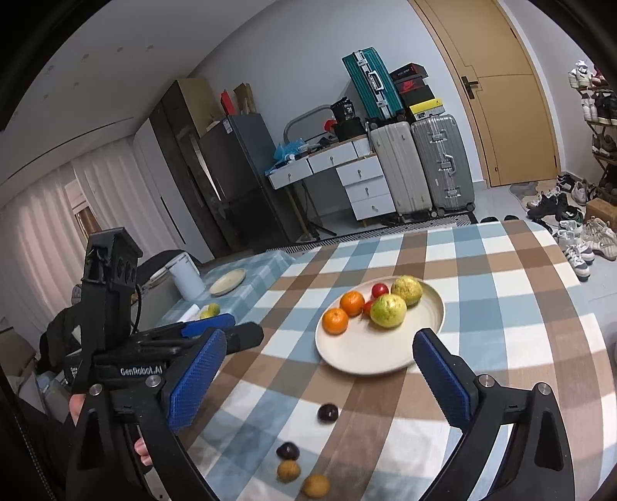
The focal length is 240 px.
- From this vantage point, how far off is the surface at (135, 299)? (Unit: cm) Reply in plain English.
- Measured from the camera, the surface at (135, 299) is 107 cm away.
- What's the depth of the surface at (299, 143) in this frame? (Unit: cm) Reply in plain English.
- From the lens, the surface at (299, 143) is about 210 cm away.
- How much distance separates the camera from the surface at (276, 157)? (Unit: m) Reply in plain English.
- Looking through the camera, the surface at (276, 157) is about 2.10 m away.
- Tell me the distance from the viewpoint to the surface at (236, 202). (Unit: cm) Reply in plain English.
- The surface at (236, 202) is at a depth of 230 cm.
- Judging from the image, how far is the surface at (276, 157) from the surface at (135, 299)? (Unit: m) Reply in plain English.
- The surface at (276, 157) and the surface at (135, 299) sit about 1.75 m from each other.
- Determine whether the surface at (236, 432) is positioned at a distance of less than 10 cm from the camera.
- No
